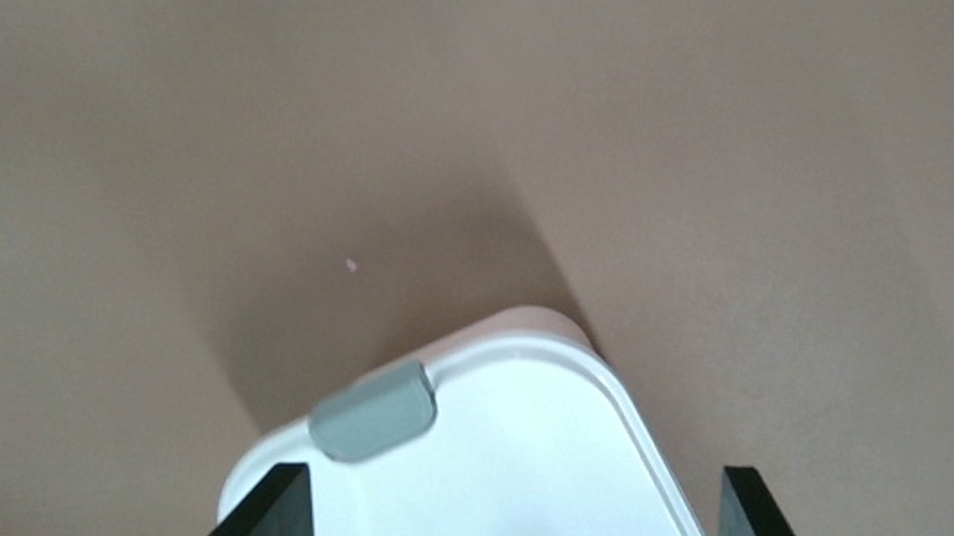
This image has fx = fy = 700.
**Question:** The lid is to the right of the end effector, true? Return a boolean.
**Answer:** False

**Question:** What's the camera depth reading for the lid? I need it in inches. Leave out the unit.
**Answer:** 14.3

